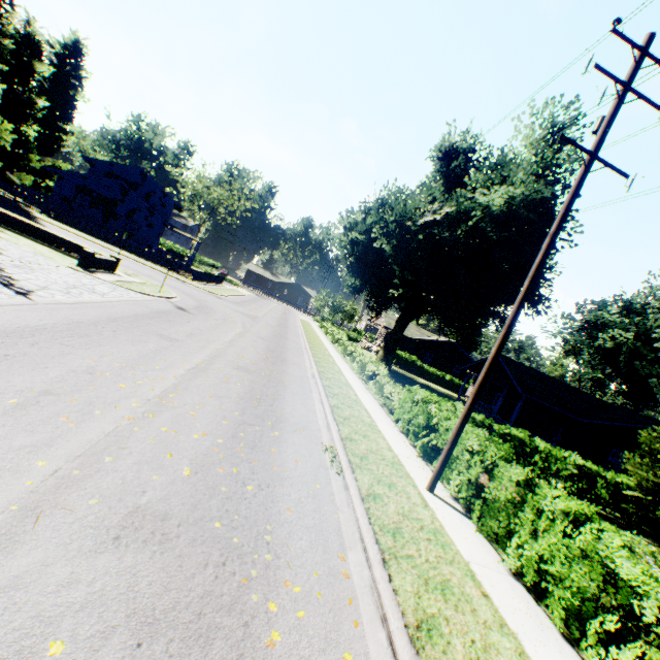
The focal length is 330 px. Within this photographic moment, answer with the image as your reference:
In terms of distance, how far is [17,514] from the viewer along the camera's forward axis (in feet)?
10.9

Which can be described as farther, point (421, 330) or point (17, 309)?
point (421, 330)

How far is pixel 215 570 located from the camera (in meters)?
3.69

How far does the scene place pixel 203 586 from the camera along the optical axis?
346 cm

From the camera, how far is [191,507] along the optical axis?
14.5 feet

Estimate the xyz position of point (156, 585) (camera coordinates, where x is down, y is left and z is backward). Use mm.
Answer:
(2514, 1711, -3250)

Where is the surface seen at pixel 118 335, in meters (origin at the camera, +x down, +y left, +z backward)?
(0.16, 6.05, -9.41)

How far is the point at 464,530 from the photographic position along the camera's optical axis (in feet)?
23.1

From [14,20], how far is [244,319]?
749 inches

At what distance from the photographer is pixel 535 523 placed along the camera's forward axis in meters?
6.31

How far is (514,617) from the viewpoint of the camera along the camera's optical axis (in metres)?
5.02

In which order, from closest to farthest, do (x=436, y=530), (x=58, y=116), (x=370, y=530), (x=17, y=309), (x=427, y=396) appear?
1. (x=370, y=530)
2. (x=436, y=530)
3. (x=17, y=309)
4. (x=427, y=396)
5. (x=58, y=116)

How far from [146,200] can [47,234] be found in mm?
32782

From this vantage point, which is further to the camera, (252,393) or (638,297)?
(638,297)

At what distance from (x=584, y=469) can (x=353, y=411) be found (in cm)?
1119

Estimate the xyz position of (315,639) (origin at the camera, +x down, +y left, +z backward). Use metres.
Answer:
(3.23, 0.16, -3.44)

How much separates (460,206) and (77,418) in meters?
24.0

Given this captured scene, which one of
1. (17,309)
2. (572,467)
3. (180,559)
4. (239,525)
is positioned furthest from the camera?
(572,467)

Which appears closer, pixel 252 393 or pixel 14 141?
pixel 252 393

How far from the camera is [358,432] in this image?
33.6 feet

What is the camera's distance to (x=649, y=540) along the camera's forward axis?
13.7 meters

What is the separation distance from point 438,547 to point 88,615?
17.5ft

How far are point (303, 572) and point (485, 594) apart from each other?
317 centimetres
